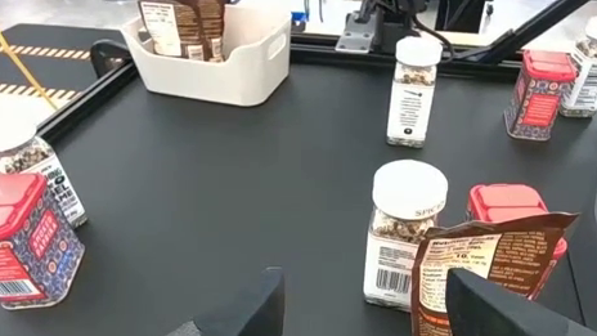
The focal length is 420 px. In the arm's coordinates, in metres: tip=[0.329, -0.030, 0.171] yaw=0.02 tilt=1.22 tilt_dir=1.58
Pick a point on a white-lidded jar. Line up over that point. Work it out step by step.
White-lidded jar: at (405, 233)
Where the gripper would land: below the picture
Gap right in the picture ≈ 0.041 m
Gap up in the picture ≈ 0.120 m
Picture right, in the arm's axes = (cos(yaw), sin(yaw)) = (cos(0.02), sin(0.02)) = (1.000, 0.020)
Picture up, in the arm's axes = (-sin(yaw), cos(yaw)) = (-0.020, 1.000)
Move = gap right × picture right + gap up × picture up = 0.041 × (1.000, 0.020) + 0.120 × (-0.020, 1.000) = (0.039, 0.121) m
Target = tip + move = (0.329, -0.030) + (0.039, 0.121) = (0.368, 0.091) m
Length of the move = √(0.039² + 0.121²) = 0.127 m
Lined up to begin with (within 0.02 m)? 0.127 ≥ 0.02, so no
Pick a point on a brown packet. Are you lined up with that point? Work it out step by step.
Brown packet: at (512, 258)
Where the gripper would land: below the picture
Gap right in the picture ≈ 0.098 m
Gap up in the picture ≈ 0.095 m
Picture right, in the arm's axes = (cos(yaw), sin(yaw)) = (cos(0.02), sin(0.02)) = (1.000, 0.020)
Picture up, in the arm's axes = (-sin(yaw), cos(yaw)) = (-0.020, 1.000)
Move = gap right × picture right + gap up × picture up = 0.098 × (1.000, 0.020) + 0.095 × (-0.020, 1.000) = (0.096, 0.097) m
Target = tip + move = (0.329, -0.030) + (0.096, 0.097) = (0.425, 0.067) m
Length of the move = √(0.096² + 0.097²) = 0.136 m
Lined up (within 0.02 m)? 0.136 ≥ 0.02, so no
